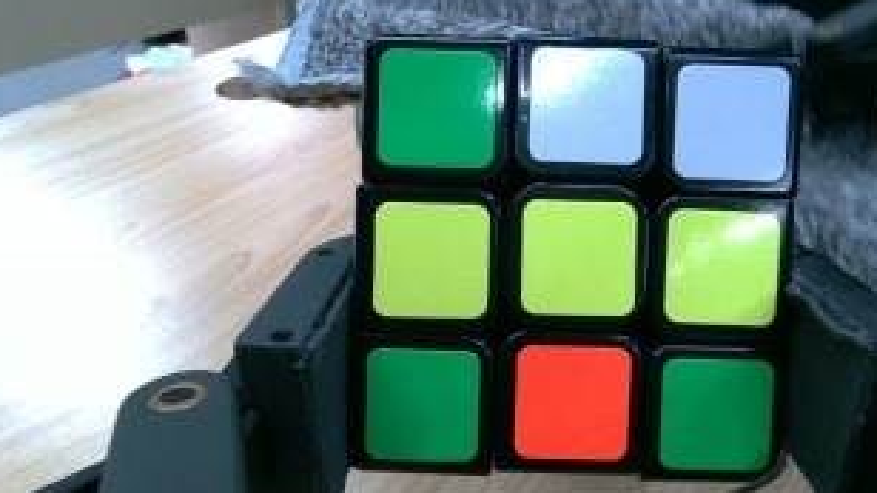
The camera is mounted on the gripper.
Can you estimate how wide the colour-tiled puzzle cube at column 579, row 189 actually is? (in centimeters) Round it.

Approximately 6cm

